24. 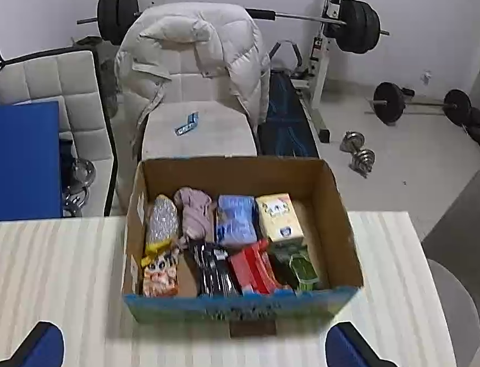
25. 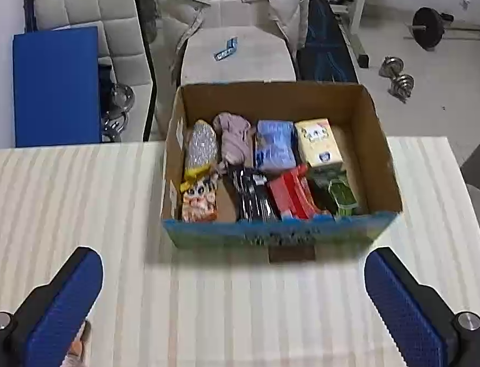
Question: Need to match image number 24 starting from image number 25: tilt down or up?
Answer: up

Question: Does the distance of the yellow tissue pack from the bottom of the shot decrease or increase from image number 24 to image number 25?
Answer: increase

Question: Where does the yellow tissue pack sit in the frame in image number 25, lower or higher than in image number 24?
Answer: higher

